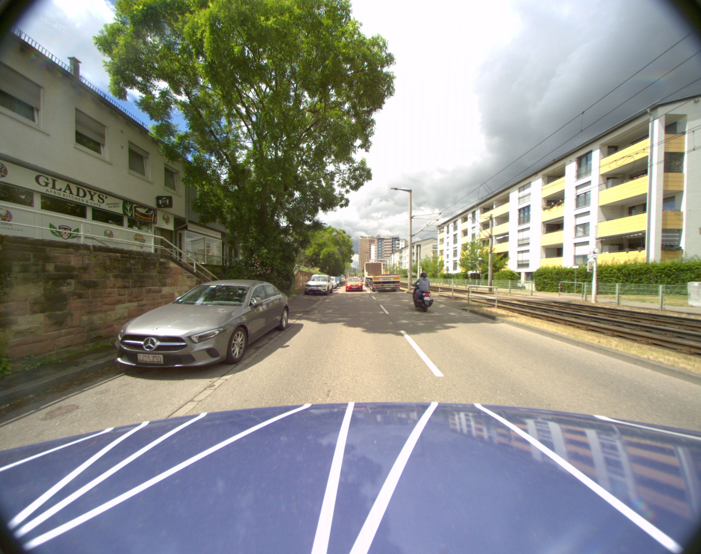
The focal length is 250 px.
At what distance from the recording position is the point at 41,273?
3768 millimetres

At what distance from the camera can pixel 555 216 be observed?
2616cm

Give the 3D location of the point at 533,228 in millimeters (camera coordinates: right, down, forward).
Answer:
(21562, -6121, 29282)

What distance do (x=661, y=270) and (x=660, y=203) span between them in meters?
6.47

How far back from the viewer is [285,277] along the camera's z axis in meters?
14.0

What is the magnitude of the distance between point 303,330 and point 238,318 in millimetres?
3157

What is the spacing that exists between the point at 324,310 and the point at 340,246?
114 ft

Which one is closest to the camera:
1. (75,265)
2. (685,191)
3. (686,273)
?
(75,265)

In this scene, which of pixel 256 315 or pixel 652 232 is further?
pixel 652 232

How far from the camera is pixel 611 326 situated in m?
8.01

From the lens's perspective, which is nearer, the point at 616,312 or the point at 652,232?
the point at 616,312

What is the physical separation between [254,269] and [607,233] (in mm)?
28059

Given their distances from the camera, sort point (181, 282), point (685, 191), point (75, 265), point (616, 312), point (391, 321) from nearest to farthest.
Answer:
1. point (75, 265)
2. point (181, 282)
3. point (391, 321)
4. point (616, 312)
5. point (685, 191)

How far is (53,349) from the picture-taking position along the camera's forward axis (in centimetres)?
392

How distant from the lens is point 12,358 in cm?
344

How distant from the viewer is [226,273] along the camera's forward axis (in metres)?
12.6

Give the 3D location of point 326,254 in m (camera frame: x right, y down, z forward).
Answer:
(-4.00, -3.93, 39.09)

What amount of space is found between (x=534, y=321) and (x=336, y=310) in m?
7.74

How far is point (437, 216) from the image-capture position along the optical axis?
22.4 m

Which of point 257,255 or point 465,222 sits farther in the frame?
point 465,222

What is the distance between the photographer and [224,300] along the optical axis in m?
6.13

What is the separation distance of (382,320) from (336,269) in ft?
116

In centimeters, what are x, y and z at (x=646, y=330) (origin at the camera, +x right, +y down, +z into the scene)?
(855, 149, 715)
